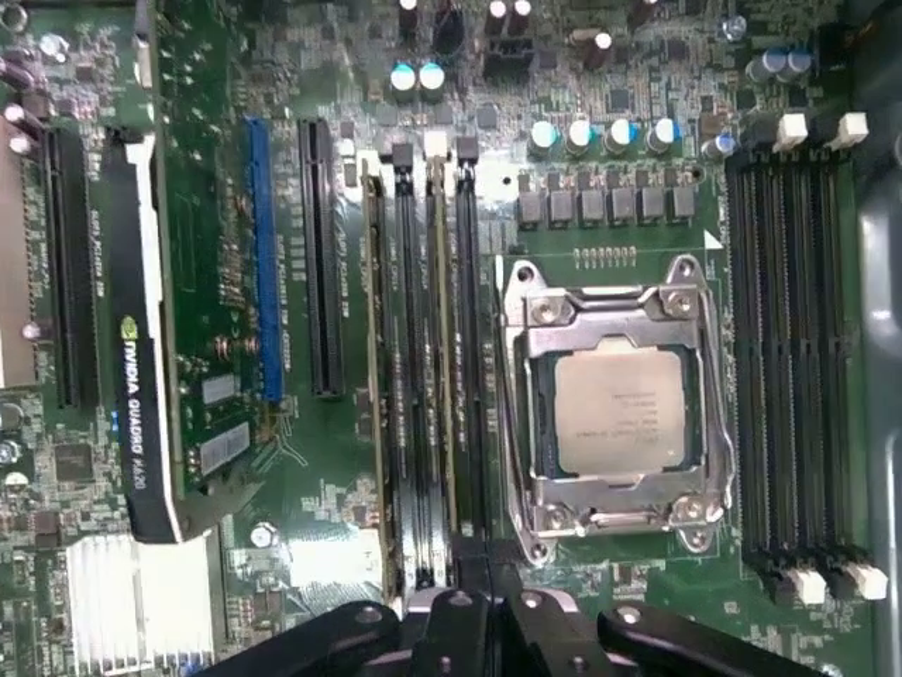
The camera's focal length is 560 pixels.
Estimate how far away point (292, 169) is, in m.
0.186
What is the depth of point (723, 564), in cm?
19.4
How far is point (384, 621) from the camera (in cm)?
10.4
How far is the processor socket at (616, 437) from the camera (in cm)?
18.7
